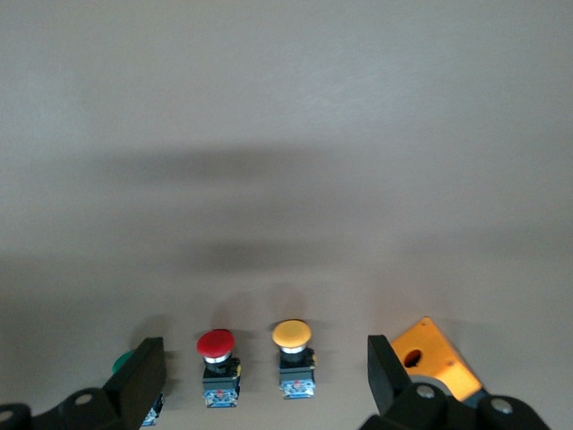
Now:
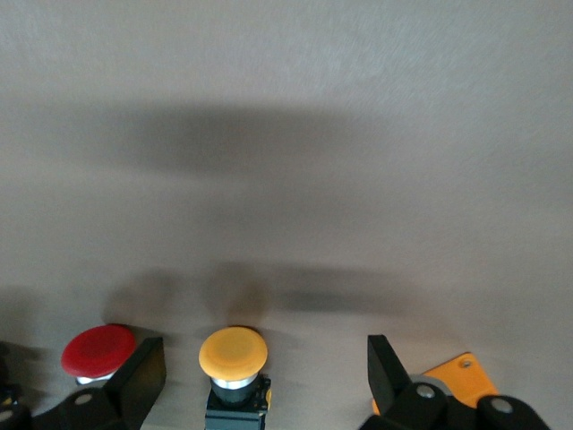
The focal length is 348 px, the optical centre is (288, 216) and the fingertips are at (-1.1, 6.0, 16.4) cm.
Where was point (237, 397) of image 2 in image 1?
[297, 358]
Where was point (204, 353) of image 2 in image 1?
[275, 335]
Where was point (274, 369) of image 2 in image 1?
[315, 344]
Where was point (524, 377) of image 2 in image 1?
[463, 330]
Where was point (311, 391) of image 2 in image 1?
[339, 355]
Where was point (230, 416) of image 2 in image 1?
[294, 371]
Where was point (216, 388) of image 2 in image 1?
[284, 355]
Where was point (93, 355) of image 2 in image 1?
[214, 345]
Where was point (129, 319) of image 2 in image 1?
[226, 325]
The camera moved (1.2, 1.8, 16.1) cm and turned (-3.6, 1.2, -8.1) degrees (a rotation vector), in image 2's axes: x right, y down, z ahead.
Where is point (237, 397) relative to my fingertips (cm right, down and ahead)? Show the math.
Same point in image 1: (297, 358)
Lens distortion: small
Without the rotation = (297, 358) rotated by (3.6, -1.2, 8.1) degrees = (271, 333)
Shift in y = 333 − 397 = -64 px
Pixels from centre = 333 − 216 = 117 px
Depth = (focal length × move down − pixels from centre × move ahead) ÷ shift = (348 × 1.8 − 117 × 16.1) ÷ (-64) = (626.4 − 1883.7) ÷ (-64) = -1257.3 ÷ (-64) = 19.6 cm
Right of the camera = (x − centre x) × depth ÷ focal length = (237 − 288) × 19.6 ÷ 348 = -2.9 cm
Down from the camera = (y − centre y) × depth ÷ focal length = (397 − 216) × 19.6 ÷ 348 = 10.2 cm
From the fingertips = (right, down, depth) − fingertips = (-2.9, 10.2, 19.6) − (-1.1, 6.0, 16.4) = (-1.8, 4.2, 3.2) cm
Between the fingers? no
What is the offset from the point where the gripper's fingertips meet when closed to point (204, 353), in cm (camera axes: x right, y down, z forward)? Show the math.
Same point in image 1: (275, 335)
Lens distortion: small
Without the rotation = (275, 335) rotated by (3.6, -1.2, 8.1) degrees = (253, 308)
Shift in x = 253 − 204 = 49 px
Pixels from centre = 253 − 288 = -35 px
Depth = (focal length × move right − pixels from centre × move ahead) ÷ shift = (348 × 1.2 − (-35) × 16.1) ÷ 49 = (417.6 − (-563.5)) ÷ 49 = 981.1 ÷ 49 = 20.0 cm
Right of the camera = (x − centre x) × depth ÷ focal length = (204 − 288) × 20.0 ÷ 348 = -4.8 cm
Down from the camera = (y − centre y) × depth ÷ focal length = (353 − 216) × 20.0 ÷ 348 = 7.9 cm
From the fingertips = (right, down, depth) − fingertips = (-4.8, 7.9, 20.0) − (-1.1, 6.0, 16.4) = (-3.7, 1.9, 3.6) cm
Between the fingers? no
